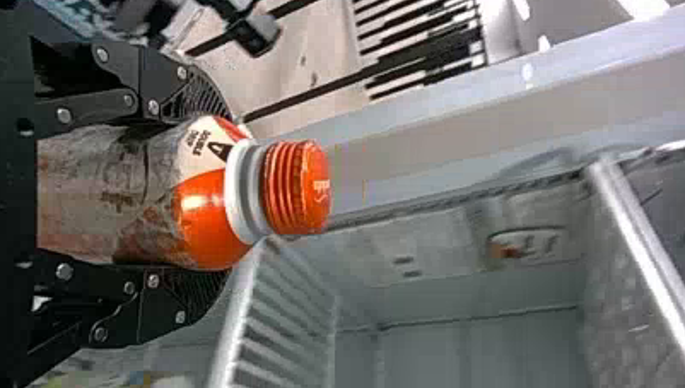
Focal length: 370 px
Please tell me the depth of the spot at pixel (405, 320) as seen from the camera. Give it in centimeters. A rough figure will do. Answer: Maybe 55 centimeters.
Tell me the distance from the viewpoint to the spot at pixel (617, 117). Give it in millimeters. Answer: Around 244 millimeters.
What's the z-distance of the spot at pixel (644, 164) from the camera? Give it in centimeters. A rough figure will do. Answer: About 27 centimeters from the camera.
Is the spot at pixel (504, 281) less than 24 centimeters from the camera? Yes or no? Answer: no
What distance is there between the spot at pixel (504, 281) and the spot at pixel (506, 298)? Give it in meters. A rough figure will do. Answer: I'd say 0.05 meters.
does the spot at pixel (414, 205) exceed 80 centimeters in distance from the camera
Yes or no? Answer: no
